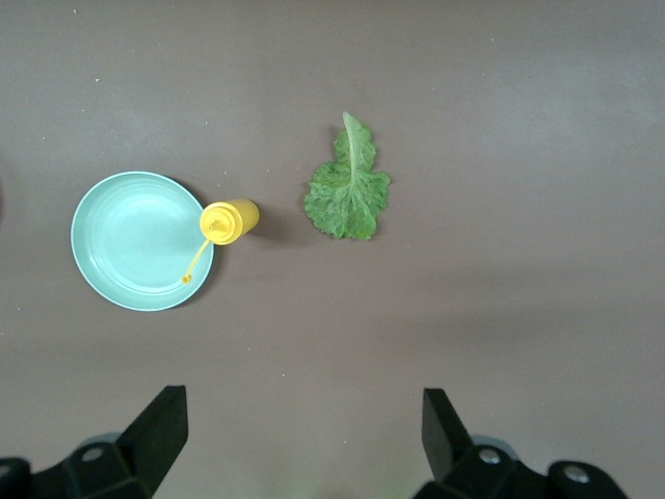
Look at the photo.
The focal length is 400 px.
Query: Who's farther from the camera here, the yellow squeeze bottle at (230, 220) or the mint-green plate at (140, 242)?
A. the yellow squeeze bottle B. the mint-green plate
Result: B.
Query: If you measured straight from the yellow squeeze bottle at (230, 220) to the mint-green plate at (140, 242) with a ruler, what would you get?
A. 107 mm B. 226 mm
Result: B.
Query: Determine the distance from the lettuce leaf at (349, 192) to pixel (516, 227).
A. 130 mm B. 358 mm C. 182 mm D. 255 mm
Result: D.
Query: How far from the camera would you say the lettuce leaf at (349, 192) is?
A. 1087 mm B. 2089 mm C. 4015 mm D. 566 mm
Result: D.
Query: Judge whether pixel (148, 377) lies more than 900 mm away from the camera.
A. No B. Yes
Result: A.
Query: Which object, pixel (562, 311) or pixel (107, 18), has more distance to the camera?
A. pixel (107, 18) B. pixel (562, 311)
Result: B.
Query: I want to know how far pixel (148, 377) is from pixel (107, 18).
A. 918 mm B. 1626 mm C. 518 mm D. 2882 mm
Result: C.
Query: Say the depth of pixel (240, 447).
A. 649 mm B. 430 mm
Result: A.
